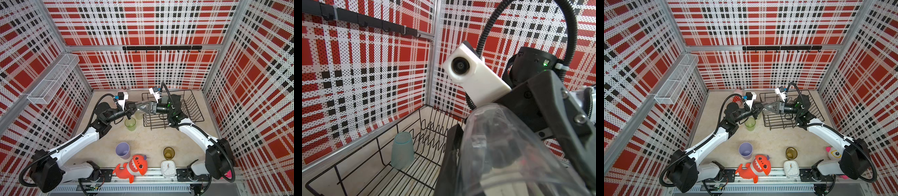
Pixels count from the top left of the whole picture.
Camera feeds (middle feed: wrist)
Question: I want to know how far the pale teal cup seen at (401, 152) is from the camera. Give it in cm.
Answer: about 38.2 centimeters

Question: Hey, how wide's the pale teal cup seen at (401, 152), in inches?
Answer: about 2.8 inches

